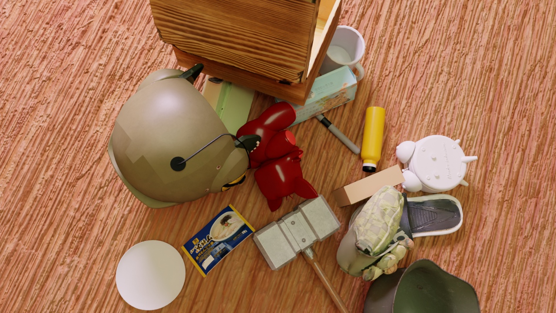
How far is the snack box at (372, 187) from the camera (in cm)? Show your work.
Edges: (335, 200), (402, 173)
Real size ≈ 15.3 cm
Apparent size = √((402 − 335)² + (200 − 173)²) = 72 px
Focal length ≈ 400 px
Distance = focal length × real size ÷ apparent size = 400 × 15.3 ÷ 72 = 85.0 cm
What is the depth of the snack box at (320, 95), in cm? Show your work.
Edges: (291, 106), (356, 78)
Real size ≈ 15.3 cm
Apparent size = √((356 − 291)² + (106 − 78)²) = 71 px
Distance = focal length × real size ÷ apparent size = 400 × 15.3 ÷ 71 = 86.2 cm
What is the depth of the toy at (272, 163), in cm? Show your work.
Edges: (277, 102), (308, 199)
Real size ≈ 20.5 cm
Apparent size = √((308 − 277)² + (199 − 102)²) = 102 px
Distance = focal length × real size ÷ apparent size = 400 × 20.5 ÷ 102 = 80.4 cm
